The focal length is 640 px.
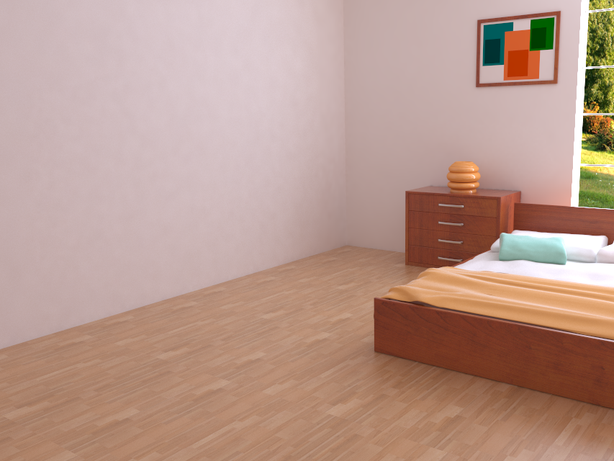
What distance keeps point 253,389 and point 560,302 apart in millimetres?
1531

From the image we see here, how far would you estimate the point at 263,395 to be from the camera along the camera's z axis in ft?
9.51

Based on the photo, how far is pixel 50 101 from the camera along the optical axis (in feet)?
12.1

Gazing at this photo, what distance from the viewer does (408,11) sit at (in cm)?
538

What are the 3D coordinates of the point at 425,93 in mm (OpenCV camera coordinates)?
(1009, -1164, 5397)

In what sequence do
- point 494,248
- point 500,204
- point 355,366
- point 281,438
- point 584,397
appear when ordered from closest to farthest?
point 281,438 → point 584,397 → point 355,366 → point 494,248 → point 500,204

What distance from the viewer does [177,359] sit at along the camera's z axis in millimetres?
3364

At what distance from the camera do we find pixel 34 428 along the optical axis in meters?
2.67

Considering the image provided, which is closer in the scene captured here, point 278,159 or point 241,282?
point 241,282

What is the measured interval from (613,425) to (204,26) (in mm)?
3581

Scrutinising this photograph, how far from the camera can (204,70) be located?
4575 millimetres

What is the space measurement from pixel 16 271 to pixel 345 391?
2011mm

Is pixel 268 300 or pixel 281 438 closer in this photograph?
pixel 281 438

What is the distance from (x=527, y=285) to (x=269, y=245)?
246 centimetres

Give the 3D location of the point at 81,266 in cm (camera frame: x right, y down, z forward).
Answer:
(-138, 22, 395)

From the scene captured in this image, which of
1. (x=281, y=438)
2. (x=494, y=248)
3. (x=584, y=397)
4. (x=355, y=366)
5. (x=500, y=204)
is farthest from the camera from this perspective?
(x=500, y=204)

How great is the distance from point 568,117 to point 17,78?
371cm

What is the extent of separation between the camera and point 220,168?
4783 mm

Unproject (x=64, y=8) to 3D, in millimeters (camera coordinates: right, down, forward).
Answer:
(-1390, -1274, 3717)

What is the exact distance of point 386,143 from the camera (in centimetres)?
572

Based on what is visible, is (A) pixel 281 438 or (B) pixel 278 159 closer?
(A) pixel 281 438

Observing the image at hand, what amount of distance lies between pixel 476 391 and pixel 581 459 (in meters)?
0.64

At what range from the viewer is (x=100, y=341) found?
3675mm
